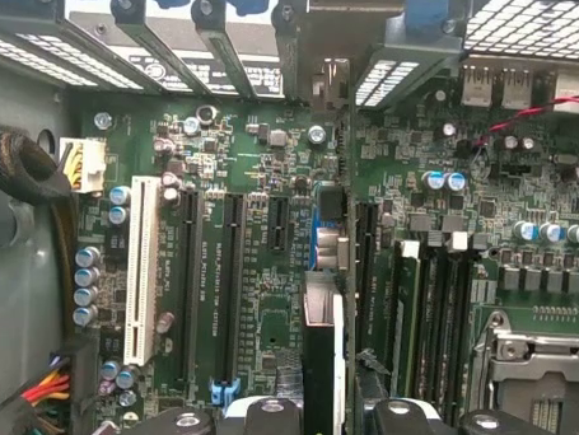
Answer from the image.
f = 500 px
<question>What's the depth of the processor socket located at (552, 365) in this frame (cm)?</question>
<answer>23.5 cm.</answer>
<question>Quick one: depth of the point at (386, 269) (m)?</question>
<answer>0.237 m.</answer>
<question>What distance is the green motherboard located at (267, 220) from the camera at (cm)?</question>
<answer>23.6 cm.</answer>
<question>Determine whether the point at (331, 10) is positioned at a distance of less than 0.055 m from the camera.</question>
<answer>No.</answer>
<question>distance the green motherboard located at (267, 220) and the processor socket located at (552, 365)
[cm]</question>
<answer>15.2 cm.</answer>
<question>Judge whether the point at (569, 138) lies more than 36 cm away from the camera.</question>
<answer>No.</answer>
